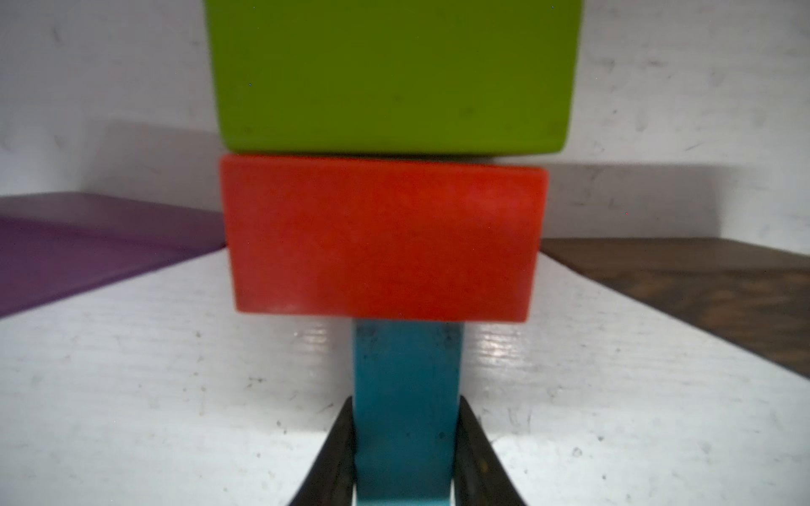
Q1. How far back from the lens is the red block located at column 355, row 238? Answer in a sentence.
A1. The red block located at column 355, row 238 sits about 5.4cm away.

